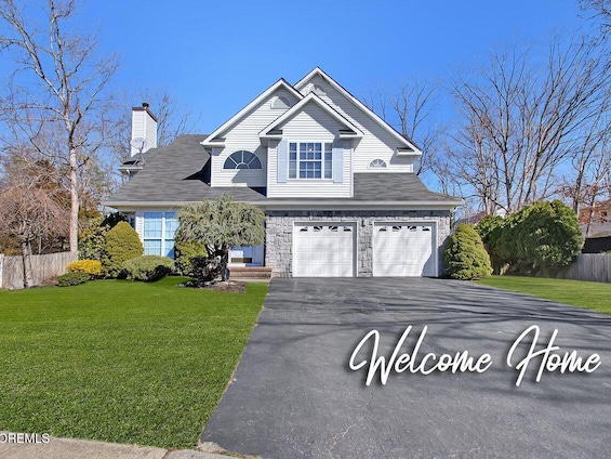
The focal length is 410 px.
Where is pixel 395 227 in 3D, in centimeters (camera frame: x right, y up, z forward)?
(344, 6, 1595)

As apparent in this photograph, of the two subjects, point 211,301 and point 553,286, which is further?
point 553,286

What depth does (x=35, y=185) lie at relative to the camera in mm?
15330

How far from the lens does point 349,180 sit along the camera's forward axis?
52.2ft

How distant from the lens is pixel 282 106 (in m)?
17.5

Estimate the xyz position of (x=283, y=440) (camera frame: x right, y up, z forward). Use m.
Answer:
(-0.16, -1.50, 2.92)

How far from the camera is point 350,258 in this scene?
15853 mm

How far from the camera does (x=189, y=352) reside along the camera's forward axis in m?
4.94

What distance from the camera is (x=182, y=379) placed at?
3.98 meters

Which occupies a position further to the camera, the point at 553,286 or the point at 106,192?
the point at 106,192

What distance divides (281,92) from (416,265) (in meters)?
9.12

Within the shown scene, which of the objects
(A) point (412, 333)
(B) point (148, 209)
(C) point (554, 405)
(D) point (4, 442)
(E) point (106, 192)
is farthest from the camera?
(E) point (106, 192)

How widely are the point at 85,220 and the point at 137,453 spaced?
20.4 meters

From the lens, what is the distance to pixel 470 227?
15761 mm

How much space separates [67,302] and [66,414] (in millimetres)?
6950

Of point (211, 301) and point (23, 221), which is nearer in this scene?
point (211, 301)

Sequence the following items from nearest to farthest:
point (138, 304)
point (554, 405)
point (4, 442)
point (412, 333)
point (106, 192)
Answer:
point (4, 442), point (554, 405), point (412, 333), point (138, 304), point (106, 192)

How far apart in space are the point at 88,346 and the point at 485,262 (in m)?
14.1

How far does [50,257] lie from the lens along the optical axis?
14505 mm

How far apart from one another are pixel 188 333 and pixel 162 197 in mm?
10644

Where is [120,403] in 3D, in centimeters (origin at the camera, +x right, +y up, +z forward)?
(-154, -144, 336)

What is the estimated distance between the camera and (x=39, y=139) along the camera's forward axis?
17.7 m

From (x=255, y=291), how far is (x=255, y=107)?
912cm
